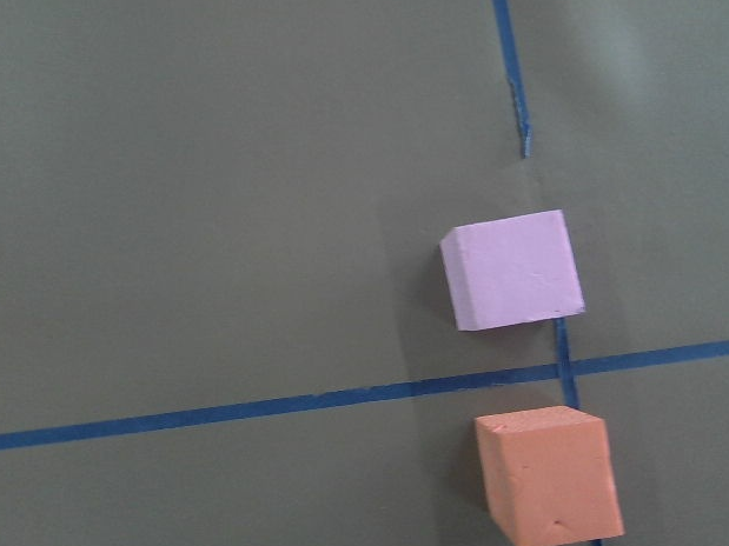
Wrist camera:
How far off is pixel x=503, y=294 from whoever took this picture? Answer in centimetres. 30.7
What is the direct line distance between pixel x=727, y=325 and pixel x=32, y=528? Answer in centimetres. 47.5
How far does pixel x=245, y=120 lie from the point of view of this shot? Answer in centimetres. 37.8
What is the depth value of pixel x=32, y=528? Answer in centimetres. 34.6
Estimate the camera's range to pixel x=622, y=379. Answer in centimetres. 36.3
please estimate depth for pixel x=727, y=325
Answer in centimetres. 36.9
